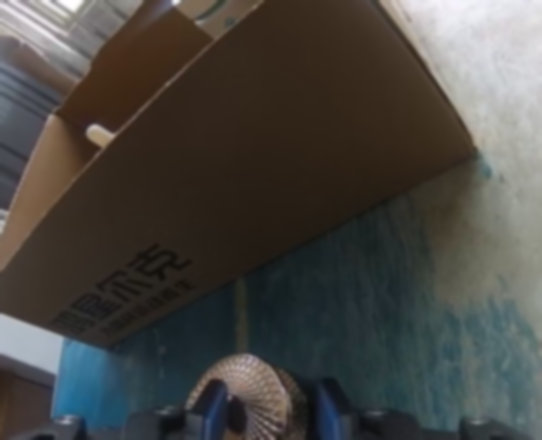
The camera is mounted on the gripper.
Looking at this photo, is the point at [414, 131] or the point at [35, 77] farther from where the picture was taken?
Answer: Depth comparison of the point at [414, 131] and the point at [35, 77]: the farther is the point at [35, 77].
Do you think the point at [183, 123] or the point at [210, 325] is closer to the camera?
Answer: Looking at the point at [183, 123] and the point at [210, 325], the camera sits closer to the point at [183, 123].
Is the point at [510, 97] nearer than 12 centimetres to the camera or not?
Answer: No.
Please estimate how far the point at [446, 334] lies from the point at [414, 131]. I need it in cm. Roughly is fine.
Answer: A straight line from the point at [446, 334] to the point at [414, 131] would be 8 centimetres long.
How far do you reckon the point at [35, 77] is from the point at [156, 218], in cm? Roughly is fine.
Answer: As the crow flies, the point at [35, 77] to the point at [156, 218] is 123 centimetres.
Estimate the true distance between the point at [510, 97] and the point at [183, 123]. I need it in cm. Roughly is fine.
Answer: From the point at [510, 97] to the point at [183, 123] it is 14 centimetres.
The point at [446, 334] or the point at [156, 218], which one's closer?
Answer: For the point at [156, 218] versus the point at [446, 334], closer to the camera is the point at [446, 334].
